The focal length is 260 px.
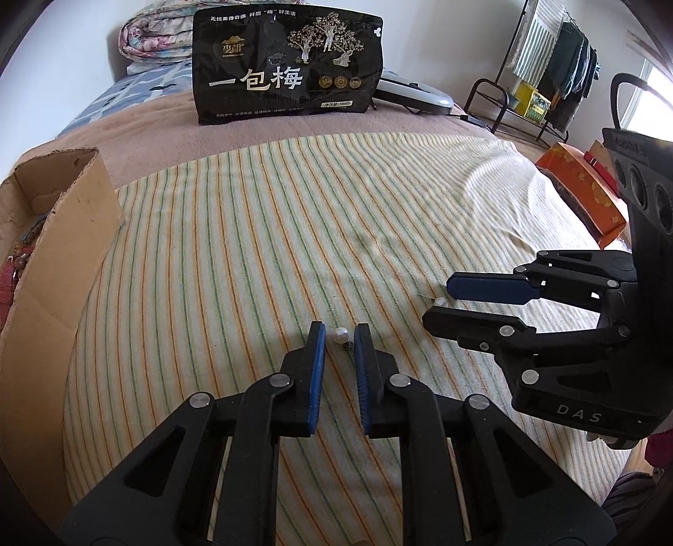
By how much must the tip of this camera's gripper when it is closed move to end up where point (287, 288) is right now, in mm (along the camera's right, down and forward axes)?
(-26, -22, 9)

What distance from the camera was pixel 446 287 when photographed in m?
0.156

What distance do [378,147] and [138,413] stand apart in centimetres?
29.6

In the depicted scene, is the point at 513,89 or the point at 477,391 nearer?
the point at 477,391

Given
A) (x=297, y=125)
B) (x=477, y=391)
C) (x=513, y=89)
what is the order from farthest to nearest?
(x=513, y=89)
(x=297, y=125)
(x=477, y=391)

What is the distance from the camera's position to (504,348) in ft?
0.294

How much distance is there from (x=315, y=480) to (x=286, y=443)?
0.022m

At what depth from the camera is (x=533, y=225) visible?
232 mm

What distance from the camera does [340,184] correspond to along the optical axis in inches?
7.92

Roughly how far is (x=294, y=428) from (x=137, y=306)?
114 millimetres

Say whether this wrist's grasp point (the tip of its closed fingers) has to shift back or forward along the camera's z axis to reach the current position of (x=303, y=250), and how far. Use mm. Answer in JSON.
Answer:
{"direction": "forward", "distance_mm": 26}

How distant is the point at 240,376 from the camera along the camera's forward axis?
108 millimetres

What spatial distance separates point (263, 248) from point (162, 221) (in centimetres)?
8.2

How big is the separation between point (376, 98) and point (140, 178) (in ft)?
1.161

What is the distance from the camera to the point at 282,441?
0.093 meters

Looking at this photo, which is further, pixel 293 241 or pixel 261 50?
pixel 261 50

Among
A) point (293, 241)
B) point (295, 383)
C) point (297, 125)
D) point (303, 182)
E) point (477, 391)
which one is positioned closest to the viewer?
point (295, 383)

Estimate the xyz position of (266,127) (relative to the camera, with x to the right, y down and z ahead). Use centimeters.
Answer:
(-7.8, -15.3, 25.2)

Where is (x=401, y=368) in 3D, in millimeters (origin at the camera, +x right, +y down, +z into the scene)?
(34, 53, 123)

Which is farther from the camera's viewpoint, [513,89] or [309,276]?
[513,89]

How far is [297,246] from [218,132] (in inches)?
7.35

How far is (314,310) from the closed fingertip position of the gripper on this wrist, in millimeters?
16

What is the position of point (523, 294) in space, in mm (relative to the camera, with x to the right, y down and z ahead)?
(108, 17, 121)

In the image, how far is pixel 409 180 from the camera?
0.727 feet

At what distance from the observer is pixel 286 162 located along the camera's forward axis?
208 millimetres

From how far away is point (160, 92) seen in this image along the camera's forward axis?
0.343m

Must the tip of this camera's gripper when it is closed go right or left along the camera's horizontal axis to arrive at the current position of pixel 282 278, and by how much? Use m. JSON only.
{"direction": "left", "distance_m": 0.030}
